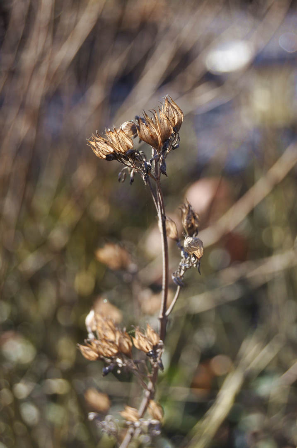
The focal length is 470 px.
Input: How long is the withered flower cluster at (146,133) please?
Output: Around 2.0 centimetres
